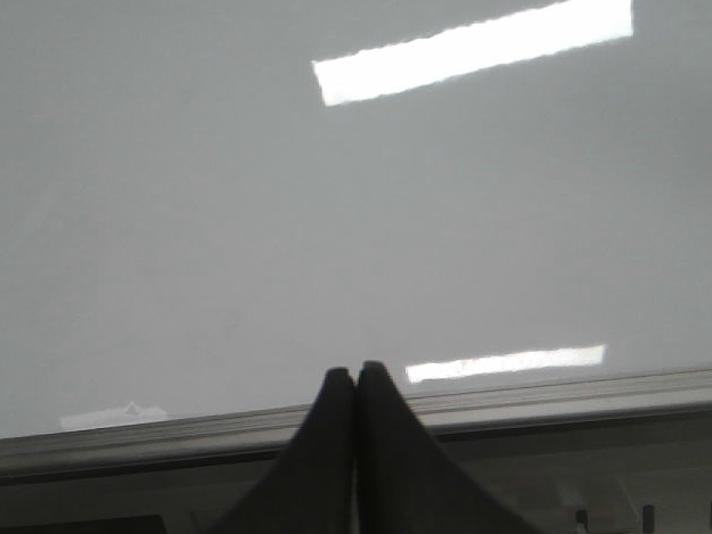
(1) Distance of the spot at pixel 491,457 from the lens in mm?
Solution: 307
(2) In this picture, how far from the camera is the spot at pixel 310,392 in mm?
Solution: 305
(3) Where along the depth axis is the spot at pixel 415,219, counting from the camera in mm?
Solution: 310
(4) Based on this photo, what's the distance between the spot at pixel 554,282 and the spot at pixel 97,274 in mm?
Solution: 265
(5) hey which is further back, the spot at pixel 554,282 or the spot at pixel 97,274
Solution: spot at pixel 97,274
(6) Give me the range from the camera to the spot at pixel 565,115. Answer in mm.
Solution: 303
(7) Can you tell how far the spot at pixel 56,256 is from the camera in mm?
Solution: 349
